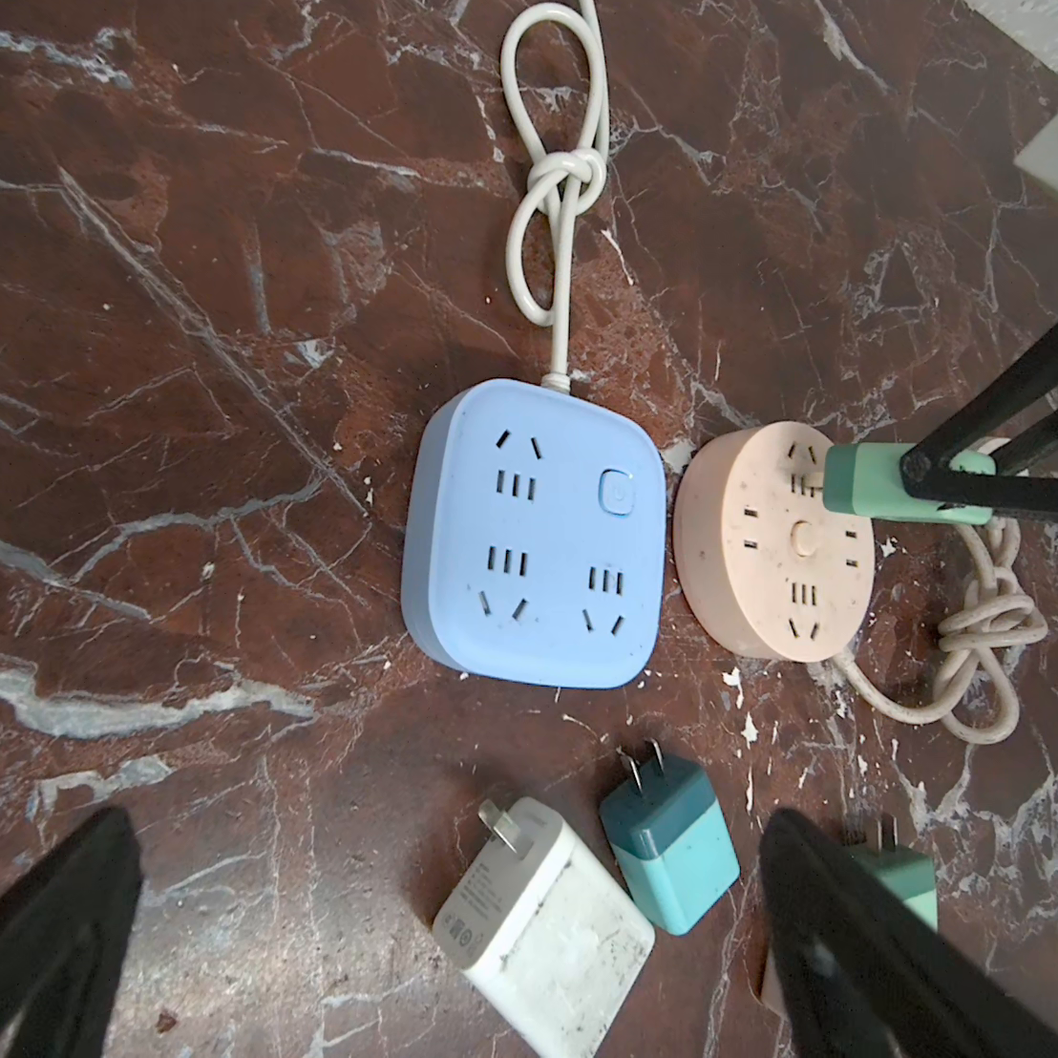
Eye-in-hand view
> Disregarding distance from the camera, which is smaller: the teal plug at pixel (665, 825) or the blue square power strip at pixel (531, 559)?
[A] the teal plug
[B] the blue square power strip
A
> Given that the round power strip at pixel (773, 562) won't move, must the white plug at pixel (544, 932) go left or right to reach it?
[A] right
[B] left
A
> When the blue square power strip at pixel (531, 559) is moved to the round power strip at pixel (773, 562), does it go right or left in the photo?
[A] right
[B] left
A
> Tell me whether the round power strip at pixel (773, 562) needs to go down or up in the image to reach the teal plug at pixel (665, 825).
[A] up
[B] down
B
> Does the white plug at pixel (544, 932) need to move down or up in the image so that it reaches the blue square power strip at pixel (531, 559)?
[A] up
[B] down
A
